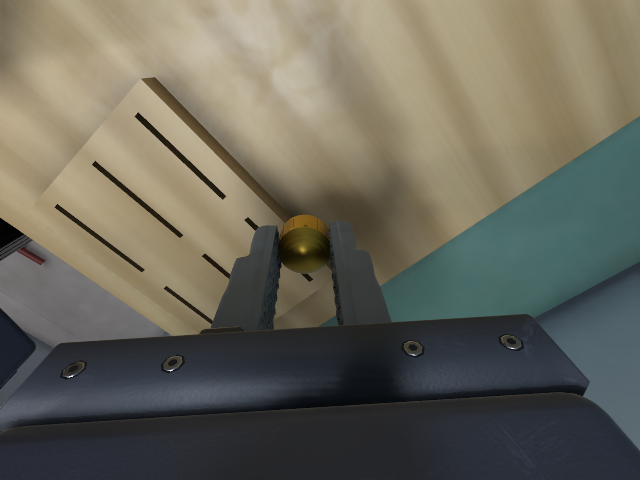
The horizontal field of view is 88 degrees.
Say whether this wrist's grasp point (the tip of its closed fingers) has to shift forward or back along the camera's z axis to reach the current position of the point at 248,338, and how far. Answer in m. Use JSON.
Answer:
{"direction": "back", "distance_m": 0.089}

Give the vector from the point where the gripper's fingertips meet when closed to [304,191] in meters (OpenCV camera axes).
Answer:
(-0.005, -0.040, 0.107)

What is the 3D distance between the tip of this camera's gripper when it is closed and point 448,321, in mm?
97

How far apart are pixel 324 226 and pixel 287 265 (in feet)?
0.086

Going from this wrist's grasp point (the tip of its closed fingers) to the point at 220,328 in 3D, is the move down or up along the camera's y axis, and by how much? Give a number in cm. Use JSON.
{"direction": "down", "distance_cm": 2.4}

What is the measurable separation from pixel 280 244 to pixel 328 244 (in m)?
0.022

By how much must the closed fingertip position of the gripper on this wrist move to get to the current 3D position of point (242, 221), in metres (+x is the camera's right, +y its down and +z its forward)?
(-0.053, -0.015, 0.094)

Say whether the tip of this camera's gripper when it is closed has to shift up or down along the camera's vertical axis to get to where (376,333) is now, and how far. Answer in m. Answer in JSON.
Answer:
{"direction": "down", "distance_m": 0.020}

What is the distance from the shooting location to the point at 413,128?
24.9cm

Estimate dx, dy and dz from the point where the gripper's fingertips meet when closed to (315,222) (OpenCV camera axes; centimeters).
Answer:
(0.5, -0.9, -0.8)

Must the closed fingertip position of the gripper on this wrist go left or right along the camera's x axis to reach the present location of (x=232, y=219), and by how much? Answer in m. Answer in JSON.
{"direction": "left", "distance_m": 0.060}

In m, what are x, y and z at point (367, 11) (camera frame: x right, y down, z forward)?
(0.031, -0.148, 0.214)

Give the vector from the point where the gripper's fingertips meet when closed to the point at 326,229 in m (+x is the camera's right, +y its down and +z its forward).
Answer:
(0.011, -0.006, -0.004)

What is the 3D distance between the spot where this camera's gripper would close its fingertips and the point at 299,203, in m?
0.116

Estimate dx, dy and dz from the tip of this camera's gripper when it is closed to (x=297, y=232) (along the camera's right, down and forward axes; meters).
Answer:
(-0.003, -0.004, -0.016)

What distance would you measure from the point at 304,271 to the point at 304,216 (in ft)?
0.086

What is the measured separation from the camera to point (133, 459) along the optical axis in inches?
2.03

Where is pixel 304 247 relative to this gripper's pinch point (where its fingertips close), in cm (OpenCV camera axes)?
(0.1, 0.3, -1.8)

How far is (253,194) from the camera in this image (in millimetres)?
248

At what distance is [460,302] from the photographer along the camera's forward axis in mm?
345
